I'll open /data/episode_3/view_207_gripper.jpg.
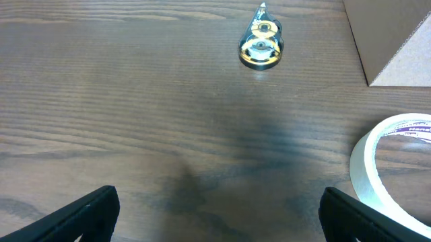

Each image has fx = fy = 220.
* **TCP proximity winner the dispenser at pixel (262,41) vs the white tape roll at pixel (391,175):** white tape roll
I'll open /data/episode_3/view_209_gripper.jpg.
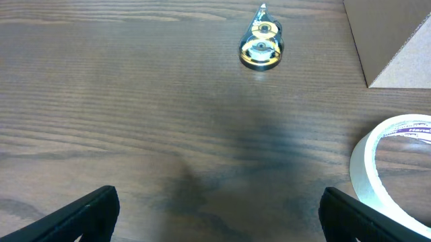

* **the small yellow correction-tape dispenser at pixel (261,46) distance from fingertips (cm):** 17.8
